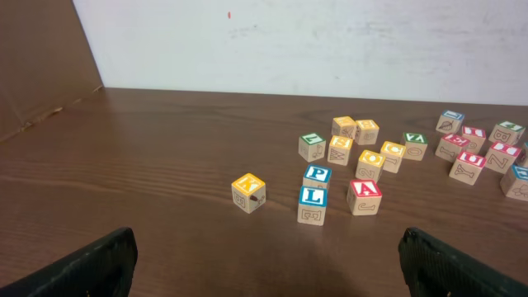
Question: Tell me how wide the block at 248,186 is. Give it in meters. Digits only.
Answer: 0.045

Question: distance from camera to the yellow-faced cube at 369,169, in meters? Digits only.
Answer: 0.350

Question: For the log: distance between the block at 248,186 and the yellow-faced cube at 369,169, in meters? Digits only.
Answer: 0.160

